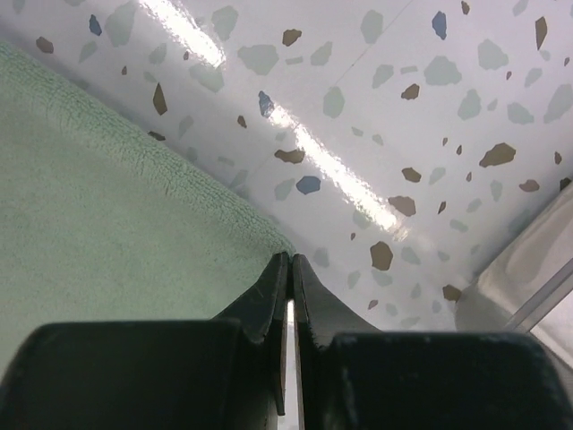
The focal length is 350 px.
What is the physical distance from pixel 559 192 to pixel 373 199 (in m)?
0.131

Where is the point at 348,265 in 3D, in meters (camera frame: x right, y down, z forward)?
(0.038, 0.031, 0.244)

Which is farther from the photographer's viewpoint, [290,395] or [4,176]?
[290,395]

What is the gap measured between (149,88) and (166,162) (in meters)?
0.055

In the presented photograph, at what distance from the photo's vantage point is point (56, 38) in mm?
205

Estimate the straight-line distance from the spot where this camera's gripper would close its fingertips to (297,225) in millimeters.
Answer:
88

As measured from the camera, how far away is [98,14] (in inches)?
8.00

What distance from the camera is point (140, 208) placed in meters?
0.212

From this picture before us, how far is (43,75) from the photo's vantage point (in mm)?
181

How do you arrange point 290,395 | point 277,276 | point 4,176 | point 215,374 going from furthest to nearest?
point 290,395 → point 4,176 → point 277,276 → point 215,374

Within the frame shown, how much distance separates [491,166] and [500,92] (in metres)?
0.047

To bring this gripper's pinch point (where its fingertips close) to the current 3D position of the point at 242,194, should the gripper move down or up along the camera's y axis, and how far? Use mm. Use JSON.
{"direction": "up", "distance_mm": 35}

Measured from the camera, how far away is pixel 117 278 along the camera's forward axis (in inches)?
8.96

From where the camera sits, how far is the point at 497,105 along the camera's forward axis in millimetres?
227

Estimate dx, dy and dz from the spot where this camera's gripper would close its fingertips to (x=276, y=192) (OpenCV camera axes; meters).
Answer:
(-0.010, -0.036, 0.081)

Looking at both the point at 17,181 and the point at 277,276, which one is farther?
the point at 17,181

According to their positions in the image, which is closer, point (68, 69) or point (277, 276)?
point (277, 276)

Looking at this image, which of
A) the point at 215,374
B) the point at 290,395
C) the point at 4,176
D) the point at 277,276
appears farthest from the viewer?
the point at 290,395

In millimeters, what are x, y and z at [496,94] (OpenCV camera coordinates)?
(131, -81, 225)

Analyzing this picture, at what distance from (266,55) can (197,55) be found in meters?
0.042

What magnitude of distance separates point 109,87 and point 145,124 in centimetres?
3.0

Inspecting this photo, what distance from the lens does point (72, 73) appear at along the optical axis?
8.23 inches

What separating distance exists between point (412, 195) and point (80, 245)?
21.7cm

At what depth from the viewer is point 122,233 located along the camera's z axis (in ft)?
0.717

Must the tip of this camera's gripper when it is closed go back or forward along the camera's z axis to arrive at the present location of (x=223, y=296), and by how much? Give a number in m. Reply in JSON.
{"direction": "forward", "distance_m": 0.079}

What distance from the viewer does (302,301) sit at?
0.093 metres

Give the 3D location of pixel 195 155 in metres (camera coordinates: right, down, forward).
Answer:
(-0.062, -0.041, 0.223)
